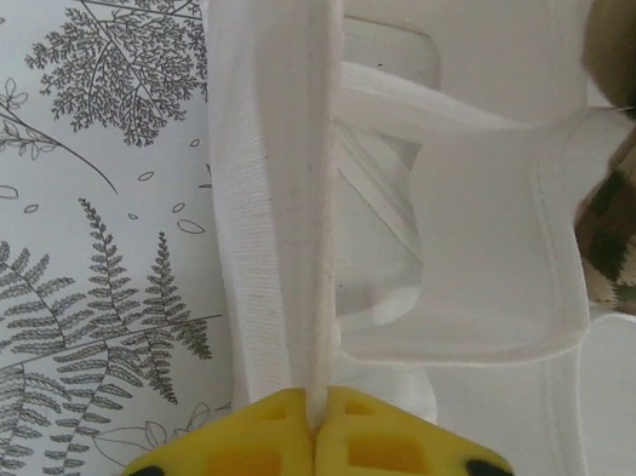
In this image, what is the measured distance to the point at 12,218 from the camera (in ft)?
0.479

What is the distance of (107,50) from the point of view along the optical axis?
158 mm

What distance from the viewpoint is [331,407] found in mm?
81

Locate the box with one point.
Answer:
[276,190]

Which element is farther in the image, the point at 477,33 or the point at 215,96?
the point at 477,33

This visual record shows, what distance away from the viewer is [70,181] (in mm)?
153

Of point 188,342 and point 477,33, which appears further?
point 477,33

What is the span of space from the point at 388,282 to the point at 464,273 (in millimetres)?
36

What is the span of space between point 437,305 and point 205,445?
0.163 meters

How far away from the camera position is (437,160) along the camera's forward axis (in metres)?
0.212

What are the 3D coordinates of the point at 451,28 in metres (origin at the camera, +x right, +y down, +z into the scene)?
(0.059, -0.093, 0.210)

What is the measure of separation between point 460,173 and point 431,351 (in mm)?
80

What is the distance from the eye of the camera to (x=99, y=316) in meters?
0.157

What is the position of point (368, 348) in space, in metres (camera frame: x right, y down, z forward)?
(0.021, 0.046, 0.198)

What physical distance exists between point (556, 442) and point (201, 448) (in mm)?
241

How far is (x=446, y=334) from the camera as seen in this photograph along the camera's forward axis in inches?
8.44

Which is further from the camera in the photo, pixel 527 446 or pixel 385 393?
pixel 527 446

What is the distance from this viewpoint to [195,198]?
17.2 cm
